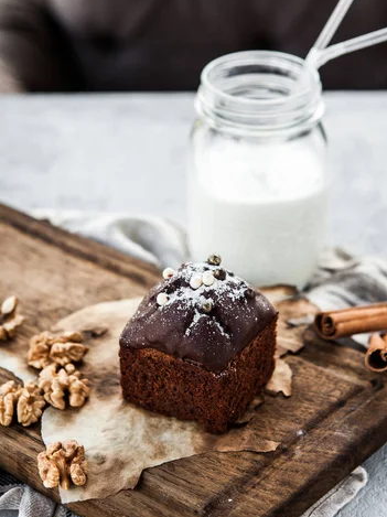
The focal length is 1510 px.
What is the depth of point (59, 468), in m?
0.68
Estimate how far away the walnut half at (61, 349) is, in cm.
75.6
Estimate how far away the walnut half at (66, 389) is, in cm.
72.8
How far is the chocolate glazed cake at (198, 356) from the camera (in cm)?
71.3
